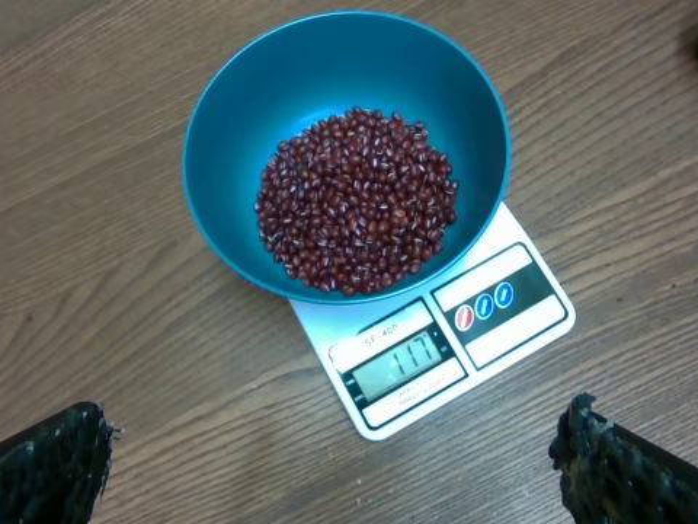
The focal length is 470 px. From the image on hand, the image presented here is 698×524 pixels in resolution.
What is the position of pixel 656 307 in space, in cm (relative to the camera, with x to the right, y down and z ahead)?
(19.7, 2.9, 30.4)

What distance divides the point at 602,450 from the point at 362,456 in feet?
0.742

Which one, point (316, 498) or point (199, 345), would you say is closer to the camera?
point (316, 498)

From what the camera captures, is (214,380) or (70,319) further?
(70,319)

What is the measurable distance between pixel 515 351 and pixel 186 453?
0.215m

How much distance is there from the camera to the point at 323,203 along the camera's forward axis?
0.286 m

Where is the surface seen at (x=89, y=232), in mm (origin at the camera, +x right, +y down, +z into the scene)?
(-197, -23, 352)

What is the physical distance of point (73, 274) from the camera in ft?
1.122

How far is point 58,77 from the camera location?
0.401 m

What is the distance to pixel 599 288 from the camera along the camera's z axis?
311mm

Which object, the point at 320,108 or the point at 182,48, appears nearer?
the point at 320,108

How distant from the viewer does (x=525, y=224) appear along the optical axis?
328mm

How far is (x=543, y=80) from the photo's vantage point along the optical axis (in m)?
0.363

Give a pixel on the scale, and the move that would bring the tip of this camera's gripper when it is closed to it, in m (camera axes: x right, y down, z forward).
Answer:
(503, 297), offset (0.099, -0.012, 0.200)

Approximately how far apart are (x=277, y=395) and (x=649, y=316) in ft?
0.799

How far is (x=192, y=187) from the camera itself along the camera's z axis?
242 millimetres

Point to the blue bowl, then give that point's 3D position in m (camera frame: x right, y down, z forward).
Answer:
(236, 131), at (-0.068, -0.078, 0.282)

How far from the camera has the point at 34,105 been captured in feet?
1.294

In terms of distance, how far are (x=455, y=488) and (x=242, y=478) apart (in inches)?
5.13

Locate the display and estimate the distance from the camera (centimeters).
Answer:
(399, 368), 28.8 centimeters
